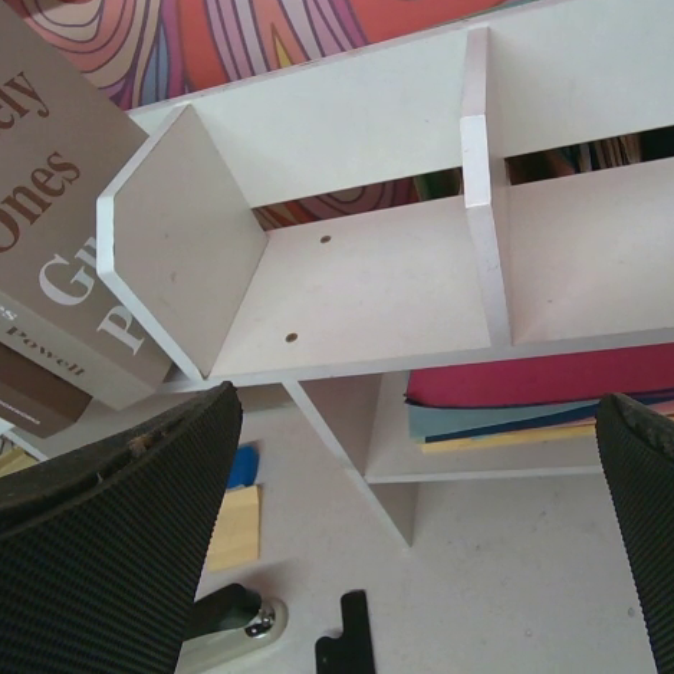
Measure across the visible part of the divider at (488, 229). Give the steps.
Real span: about 16.9 cm
Edge pixels: (476, 28), (495, 345)
Apparent span = sqrt((495 - 476)^2 + (345 - 28)^2) = 318 px
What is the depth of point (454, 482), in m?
0.53
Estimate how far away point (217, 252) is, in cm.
36.6
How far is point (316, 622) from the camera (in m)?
0.48
